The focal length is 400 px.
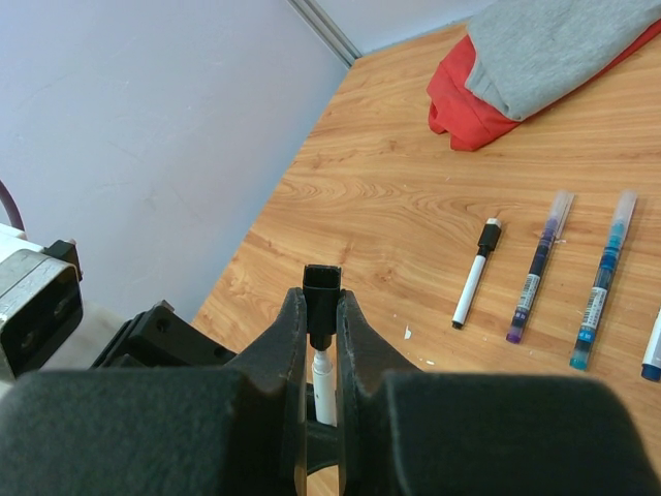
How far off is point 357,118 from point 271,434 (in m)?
0.715

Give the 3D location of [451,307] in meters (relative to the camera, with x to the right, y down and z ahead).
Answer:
(0.117, 0.058, 0.377)

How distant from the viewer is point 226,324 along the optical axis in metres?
0.666

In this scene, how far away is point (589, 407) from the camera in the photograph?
0.032 meters

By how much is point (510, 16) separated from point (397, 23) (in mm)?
333

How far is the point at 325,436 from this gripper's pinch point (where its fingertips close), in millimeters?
80

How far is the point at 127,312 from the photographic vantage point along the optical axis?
29.85 inches

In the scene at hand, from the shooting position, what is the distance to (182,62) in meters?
0.733

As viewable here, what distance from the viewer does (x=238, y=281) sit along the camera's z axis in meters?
0.717

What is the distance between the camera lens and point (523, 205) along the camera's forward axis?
379 millimetres

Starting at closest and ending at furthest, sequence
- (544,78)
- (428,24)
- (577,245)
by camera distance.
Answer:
(577,245), (544,78), (428,24)

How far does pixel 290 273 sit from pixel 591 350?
0.409 metres

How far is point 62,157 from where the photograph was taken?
662 millimetres

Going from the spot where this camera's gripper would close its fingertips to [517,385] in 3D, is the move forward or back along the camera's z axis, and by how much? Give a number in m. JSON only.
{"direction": "back", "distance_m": 0.115}

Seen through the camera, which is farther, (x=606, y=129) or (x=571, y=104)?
(x=571, y=104)

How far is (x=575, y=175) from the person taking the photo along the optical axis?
35.5cm

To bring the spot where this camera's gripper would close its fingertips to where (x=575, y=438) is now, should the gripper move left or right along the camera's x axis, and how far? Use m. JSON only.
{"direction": "right", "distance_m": 0.026}

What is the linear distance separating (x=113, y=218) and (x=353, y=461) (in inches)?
30.25

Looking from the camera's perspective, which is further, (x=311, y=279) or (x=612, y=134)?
(x=612, y=134)

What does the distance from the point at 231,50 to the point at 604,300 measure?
29.56 inches

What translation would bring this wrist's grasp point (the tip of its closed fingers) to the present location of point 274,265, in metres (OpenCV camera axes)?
(-0.081, 0.012, 0.507)

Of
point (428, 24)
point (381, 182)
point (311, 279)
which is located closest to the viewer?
point (311, 279)

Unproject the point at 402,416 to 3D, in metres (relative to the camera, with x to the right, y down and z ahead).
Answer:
(0.006, 0.014, 0.033)

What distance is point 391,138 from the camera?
60.1cm

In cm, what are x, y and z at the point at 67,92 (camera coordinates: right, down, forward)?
(-42.6, -25.0, 65.0)

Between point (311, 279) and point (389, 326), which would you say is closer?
point (311, 279)

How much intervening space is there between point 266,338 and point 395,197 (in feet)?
1.466
